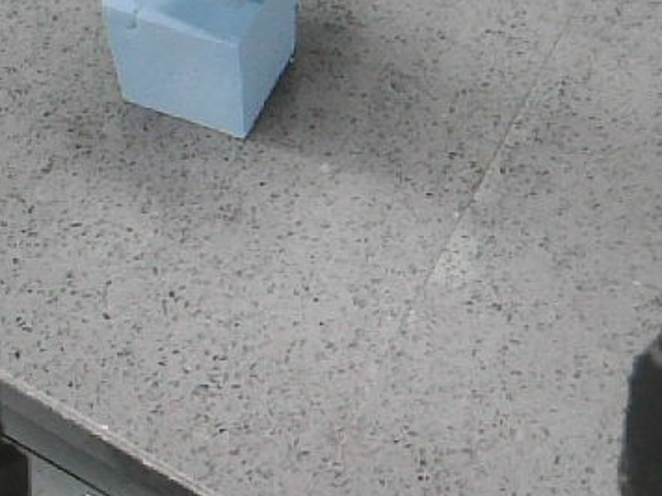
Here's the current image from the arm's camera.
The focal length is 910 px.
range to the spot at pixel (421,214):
38.2cm
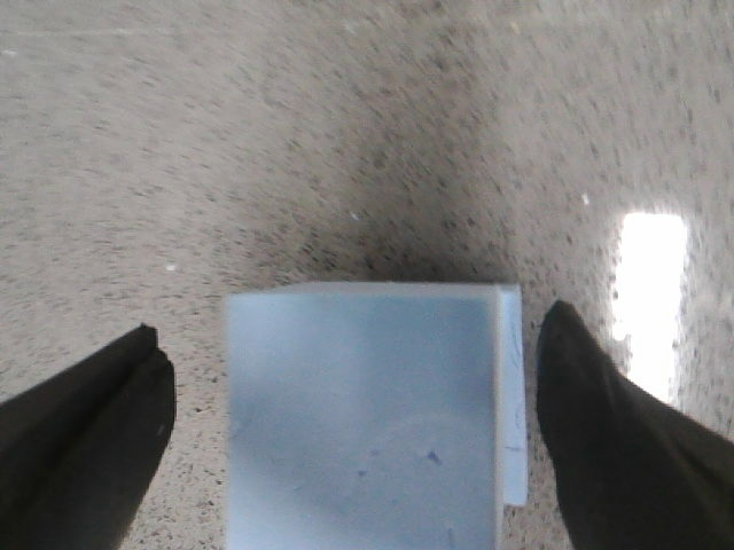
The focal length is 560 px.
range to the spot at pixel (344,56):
24.0cm
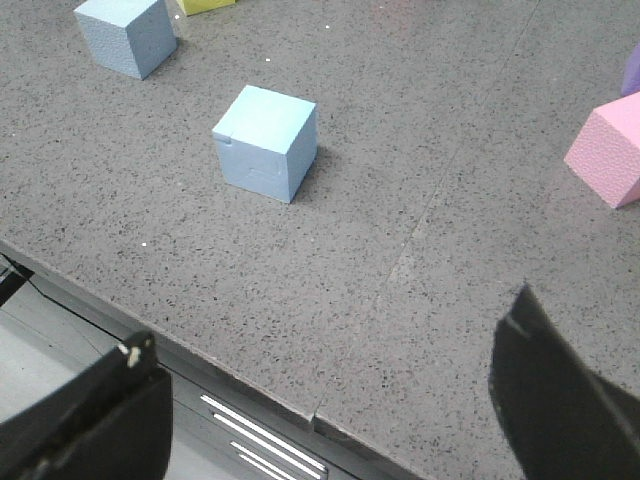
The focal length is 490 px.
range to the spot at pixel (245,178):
40.0cm
